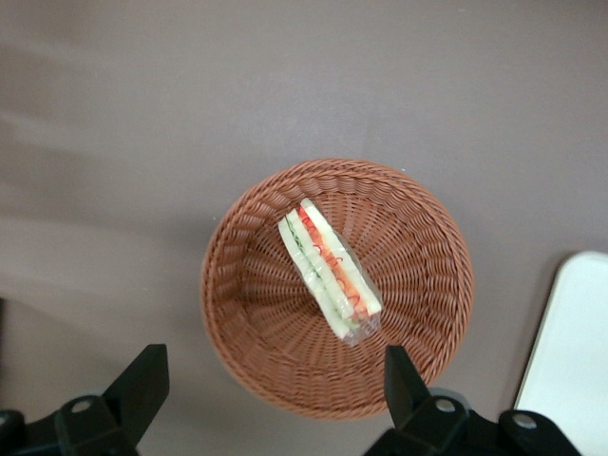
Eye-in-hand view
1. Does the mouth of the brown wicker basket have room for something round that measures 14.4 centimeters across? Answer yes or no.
Yes.
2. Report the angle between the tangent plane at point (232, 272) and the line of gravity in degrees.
~28°.
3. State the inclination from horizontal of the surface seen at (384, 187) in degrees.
~63°.
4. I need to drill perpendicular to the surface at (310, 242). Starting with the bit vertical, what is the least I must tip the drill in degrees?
~44°.
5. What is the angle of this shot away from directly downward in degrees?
~8°.
